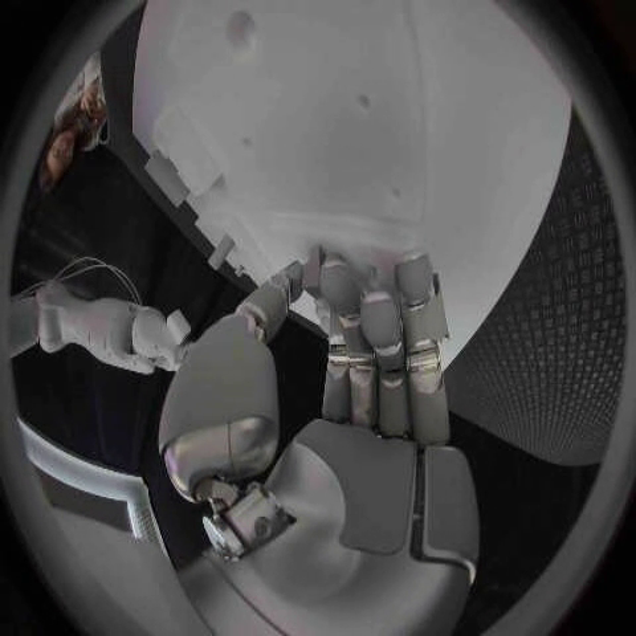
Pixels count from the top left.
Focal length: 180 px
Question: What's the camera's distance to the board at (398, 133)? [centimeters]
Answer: I'd estimate 4.5 centimeters.

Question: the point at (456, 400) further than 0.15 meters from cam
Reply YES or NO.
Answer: YES

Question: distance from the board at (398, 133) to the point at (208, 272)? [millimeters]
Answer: About 1215 millimeters apart.

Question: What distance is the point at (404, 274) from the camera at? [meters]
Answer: Looks like 0.077 meters.

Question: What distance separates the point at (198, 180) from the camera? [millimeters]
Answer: About 115 millimeters from the camera.

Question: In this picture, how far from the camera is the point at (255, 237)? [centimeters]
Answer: It's about 19.2 centimeters away.

